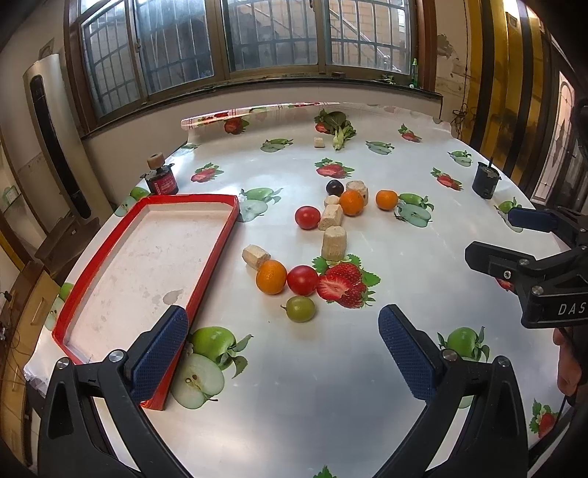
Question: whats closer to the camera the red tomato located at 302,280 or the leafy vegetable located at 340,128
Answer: The red tomato is closer to the camera.

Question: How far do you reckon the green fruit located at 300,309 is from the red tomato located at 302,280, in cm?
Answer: They're about 3.0 cm apart.

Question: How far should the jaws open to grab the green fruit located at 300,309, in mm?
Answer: 28 mm or so.

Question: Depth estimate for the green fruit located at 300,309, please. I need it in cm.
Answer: Its depth is about 20.6 cm.

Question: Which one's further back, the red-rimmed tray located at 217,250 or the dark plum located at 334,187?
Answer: It's the dark plum.

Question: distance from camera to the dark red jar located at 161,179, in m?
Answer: It's roughly 0.375 m from the lens.

